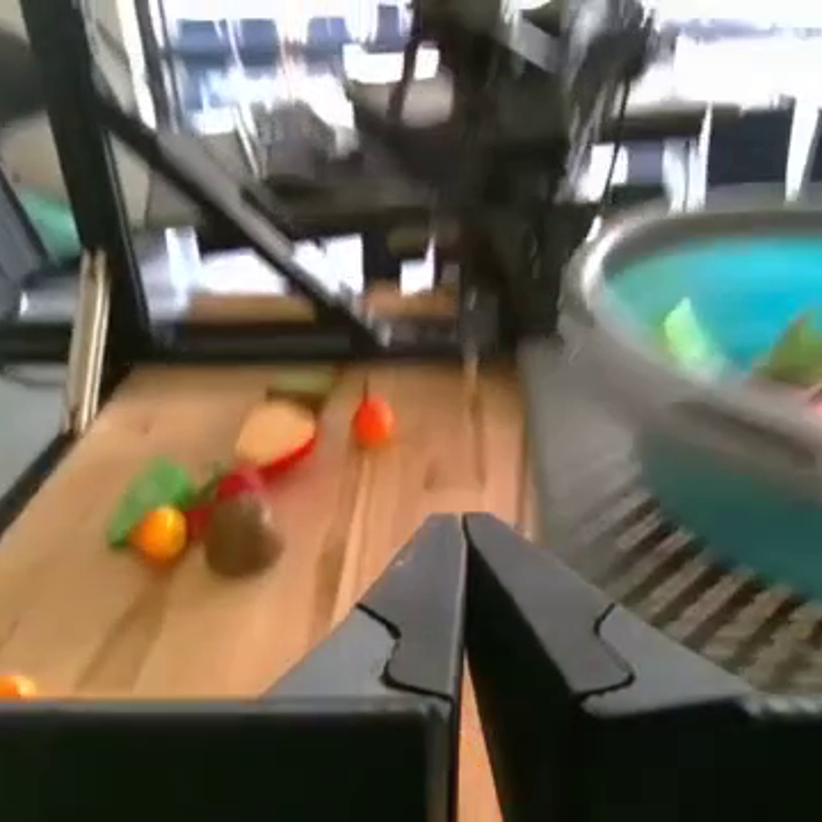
To reach the brown fruit at pixel (x=240, y=540) from the image centre, should the gripper move towards or away from the image's left edge?
Answer:
towards
In a 1x2 grid whose cells are indexed by increasing x, which cell contains the brown fruit at pixel (x=240, y=540), column 1 or column 0?
Answer:
column 0
